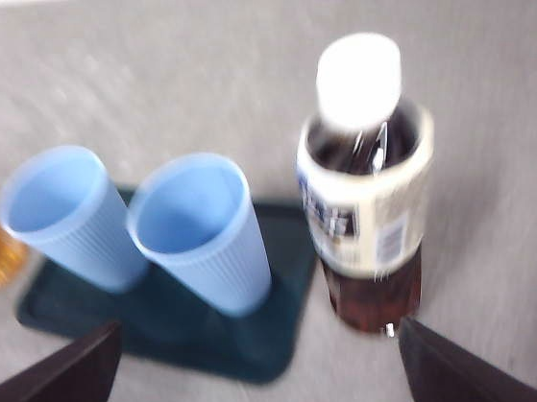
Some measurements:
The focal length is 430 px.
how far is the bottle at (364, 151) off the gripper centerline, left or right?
Right 42 mm
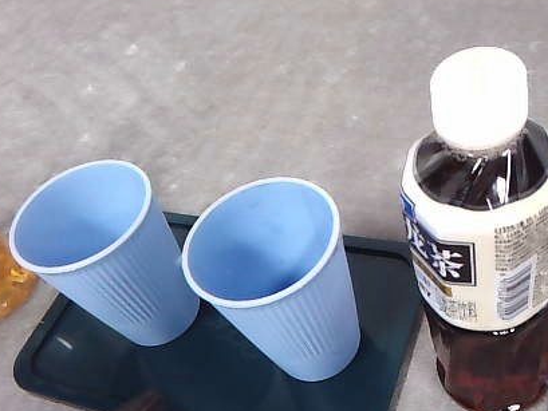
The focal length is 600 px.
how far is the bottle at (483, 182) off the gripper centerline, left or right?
Right 43 mm
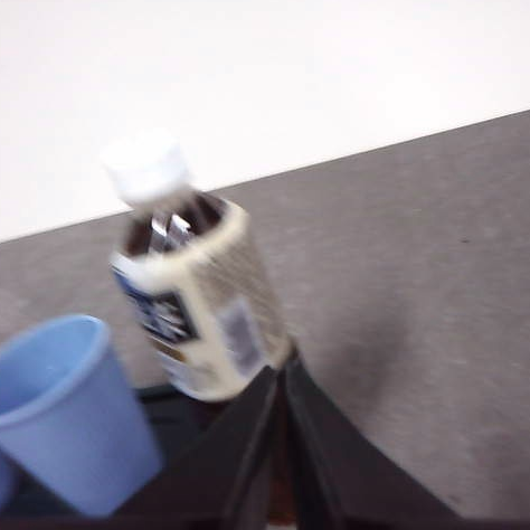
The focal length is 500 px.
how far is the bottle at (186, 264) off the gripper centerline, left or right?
Left 38 mm
